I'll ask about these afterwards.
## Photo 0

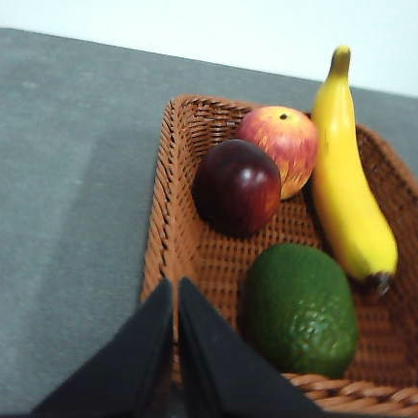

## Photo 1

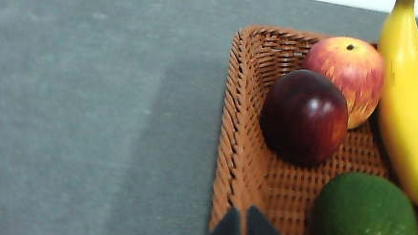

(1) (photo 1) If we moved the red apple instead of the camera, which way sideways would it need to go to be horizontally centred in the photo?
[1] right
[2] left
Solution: 2
